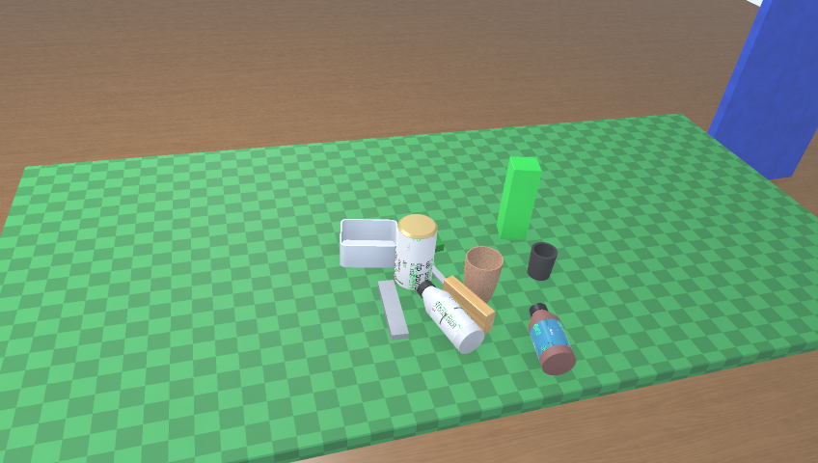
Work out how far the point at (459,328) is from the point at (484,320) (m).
Approximately 0.053 metres.

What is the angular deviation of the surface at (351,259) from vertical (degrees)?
Approximately 0°.

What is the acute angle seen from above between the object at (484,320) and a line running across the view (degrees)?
Approximately 52°.

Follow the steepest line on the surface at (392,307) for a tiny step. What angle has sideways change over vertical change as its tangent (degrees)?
Approximately 90°.

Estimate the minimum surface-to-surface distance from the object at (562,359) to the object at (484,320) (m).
Approximately 0.055 metres.

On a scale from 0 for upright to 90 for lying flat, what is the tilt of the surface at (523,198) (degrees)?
Approximately 0°.

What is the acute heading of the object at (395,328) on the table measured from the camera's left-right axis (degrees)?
Approximately 78°.

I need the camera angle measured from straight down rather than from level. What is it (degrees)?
Approximately 52°.

